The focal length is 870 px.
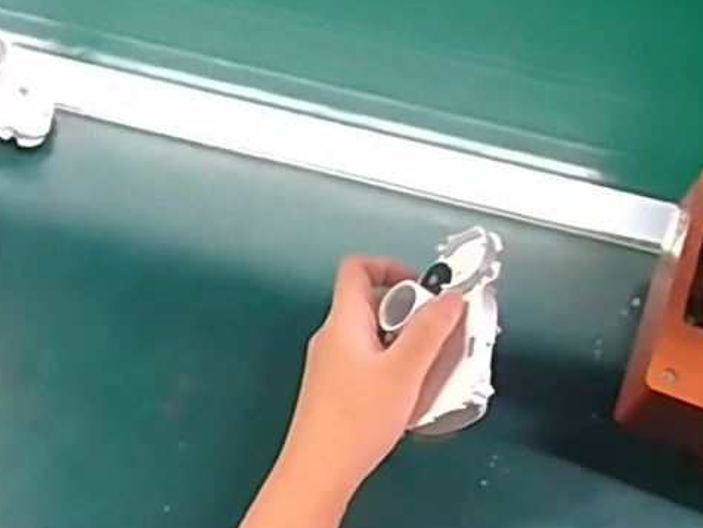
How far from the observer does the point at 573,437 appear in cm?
47.8

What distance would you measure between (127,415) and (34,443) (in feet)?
0.17

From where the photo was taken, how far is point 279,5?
1167 mm

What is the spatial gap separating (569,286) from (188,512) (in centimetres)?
26.2

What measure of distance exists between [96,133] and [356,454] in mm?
291

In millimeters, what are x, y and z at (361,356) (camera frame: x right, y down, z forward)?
(4, 45, 414)

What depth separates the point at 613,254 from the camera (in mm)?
542

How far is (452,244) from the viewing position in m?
0.46

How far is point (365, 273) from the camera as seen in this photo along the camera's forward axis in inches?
17.62

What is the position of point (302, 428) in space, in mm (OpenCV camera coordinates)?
(-23, 78, 403)

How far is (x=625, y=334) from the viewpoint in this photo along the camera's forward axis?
51.8 centimetres

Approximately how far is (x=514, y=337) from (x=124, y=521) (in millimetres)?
245

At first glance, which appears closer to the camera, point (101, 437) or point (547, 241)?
point (101, 437)

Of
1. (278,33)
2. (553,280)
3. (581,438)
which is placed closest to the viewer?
(581,438)

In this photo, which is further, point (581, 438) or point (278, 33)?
point (278, 33)

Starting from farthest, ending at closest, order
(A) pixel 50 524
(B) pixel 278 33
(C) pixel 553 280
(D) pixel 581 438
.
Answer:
(B) pixel 278 33
(C) pixel 553 280
(D) pixel 581 438
(A) pixel 50 524

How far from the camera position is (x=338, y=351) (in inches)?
16.44

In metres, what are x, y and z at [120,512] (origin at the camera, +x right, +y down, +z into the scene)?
(-0.121, 0.129, 0.433)

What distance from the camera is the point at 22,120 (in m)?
0.54

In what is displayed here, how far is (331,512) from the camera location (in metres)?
0.40

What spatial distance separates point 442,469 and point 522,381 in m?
0.07

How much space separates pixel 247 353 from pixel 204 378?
0.090 ft

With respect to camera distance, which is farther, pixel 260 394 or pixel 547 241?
pixel 547 241
